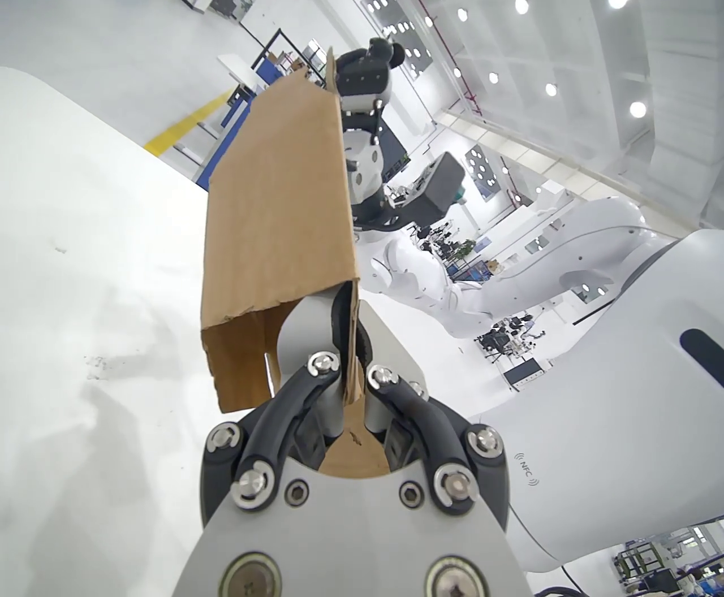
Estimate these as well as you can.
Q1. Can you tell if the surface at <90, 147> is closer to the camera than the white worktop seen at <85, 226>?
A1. no

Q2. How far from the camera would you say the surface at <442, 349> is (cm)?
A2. 385.3 centimeters from the camera.

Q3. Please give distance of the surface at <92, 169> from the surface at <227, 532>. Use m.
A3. Around 0.491 meters, point to point.

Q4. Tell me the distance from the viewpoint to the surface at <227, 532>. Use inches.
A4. Roughly 2.0 inches.

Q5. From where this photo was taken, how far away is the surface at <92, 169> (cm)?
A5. Estimated at 33.9 centimeters.

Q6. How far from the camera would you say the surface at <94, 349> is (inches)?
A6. It's roughly 9.1 inches from the lens.

